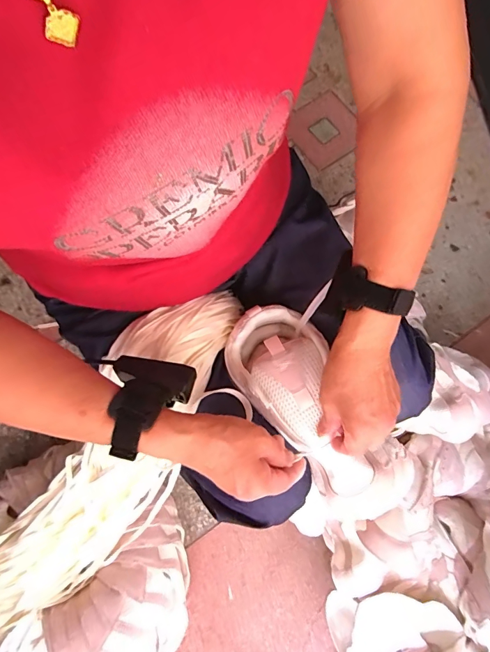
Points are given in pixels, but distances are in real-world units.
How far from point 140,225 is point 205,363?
0.696ft

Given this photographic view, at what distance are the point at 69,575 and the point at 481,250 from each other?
1104 mm

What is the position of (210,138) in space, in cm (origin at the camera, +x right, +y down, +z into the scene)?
(-1.7, -9.5, 19.9)

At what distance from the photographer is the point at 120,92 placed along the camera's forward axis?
0.172m

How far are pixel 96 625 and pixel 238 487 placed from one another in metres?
0.508

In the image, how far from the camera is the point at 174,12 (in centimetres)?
15.6

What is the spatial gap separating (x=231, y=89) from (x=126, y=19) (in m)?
0.050

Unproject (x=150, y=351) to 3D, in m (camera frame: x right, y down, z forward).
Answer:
(-0.095, 0.026, 0.396)

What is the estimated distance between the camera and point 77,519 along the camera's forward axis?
0.641 m

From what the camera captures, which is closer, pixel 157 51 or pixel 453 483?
pixel 157 51

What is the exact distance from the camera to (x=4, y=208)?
0.613 feet

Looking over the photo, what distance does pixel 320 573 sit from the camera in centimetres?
76.8

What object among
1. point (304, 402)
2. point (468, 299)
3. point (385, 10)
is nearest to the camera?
point (385, 10)

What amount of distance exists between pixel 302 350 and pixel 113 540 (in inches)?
19.96

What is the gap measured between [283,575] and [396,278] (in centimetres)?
71.8

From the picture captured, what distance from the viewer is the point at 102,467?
53.3 centimetres

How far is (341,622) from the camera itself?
693 mm

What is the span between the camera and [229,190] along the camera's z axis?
25.9cm

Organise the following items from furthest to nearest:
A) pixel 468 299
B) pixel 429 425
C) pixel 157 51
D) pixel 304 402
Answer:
pixel 468 299, pixel 429 425, pixel 304 402, pixel 157 51

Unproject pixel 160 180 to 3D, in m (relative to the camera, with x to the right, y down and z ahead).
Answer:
(-0.044, -0.076, 0.204)

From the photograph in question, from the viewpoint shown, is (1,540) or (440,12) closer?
(440,12)

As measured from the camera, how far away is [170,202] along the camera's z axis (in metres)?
0.219
